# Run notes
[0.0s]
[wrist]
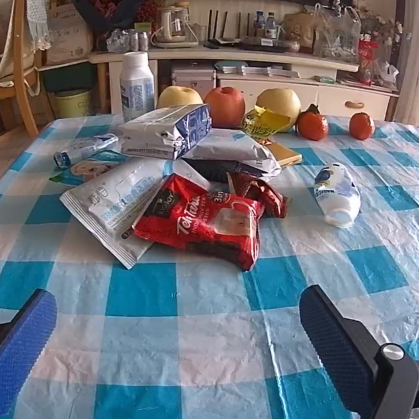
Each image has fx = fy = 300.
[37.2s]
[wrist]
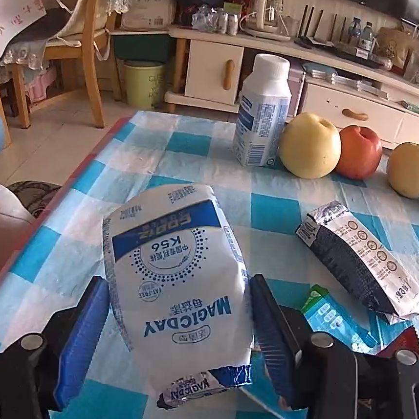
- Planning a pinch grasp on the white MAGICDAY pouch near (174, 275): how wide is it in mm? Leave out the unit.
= 54
